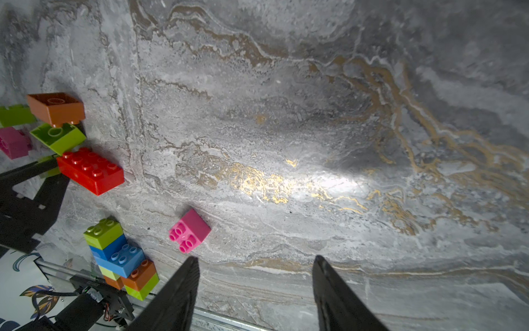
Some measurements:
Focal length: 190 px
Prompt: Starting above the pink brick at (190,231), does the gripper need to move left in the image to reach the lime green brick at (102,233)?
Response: Yes

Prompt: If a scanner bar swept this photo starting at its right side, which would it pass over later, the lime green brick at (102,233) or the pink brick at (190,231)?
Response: The lime green brick

